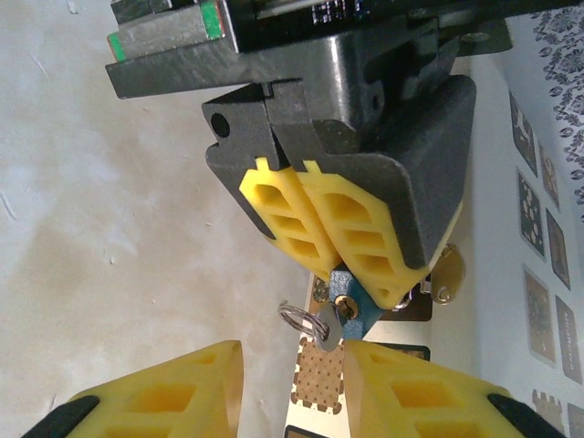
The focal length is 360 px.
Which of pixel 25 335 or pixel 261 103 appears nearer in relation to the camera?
pixel 261 103

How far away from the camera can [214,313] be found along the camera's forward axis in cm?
16.1

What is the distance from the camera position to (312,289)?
18.9 centimetres

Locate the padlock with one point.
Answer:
(356, 299)

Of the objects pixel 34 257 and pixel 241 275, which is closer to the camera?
pixel 34 257

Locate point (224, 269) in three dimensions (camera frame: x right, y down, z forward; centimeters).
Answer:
(-3.2, 2.2, 16.8)

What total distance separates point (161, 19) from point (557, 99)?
0.59m

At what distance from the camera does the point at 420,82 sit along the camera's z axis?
0.08 meters

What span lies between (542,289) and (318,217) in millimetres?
155

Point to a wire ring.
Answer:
[292, 319]

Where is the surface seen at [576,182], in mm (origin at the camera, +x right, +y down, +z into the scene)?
(381, -54, 476)

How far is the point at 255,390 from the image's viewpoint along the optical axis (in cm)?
16.6

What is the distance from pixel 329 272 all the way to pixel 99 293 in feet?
0.29

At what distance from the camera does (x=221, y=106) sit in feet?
0.27

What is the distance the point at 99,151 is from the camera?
0.470ft

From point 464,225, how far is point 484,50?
0.07m

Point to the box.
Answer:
(493, 182)

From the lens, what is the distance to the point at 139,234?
0.482 feet

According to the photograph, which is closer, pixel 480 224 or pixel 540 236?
pixel 480 224

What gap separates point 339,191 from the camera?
0.253 ft
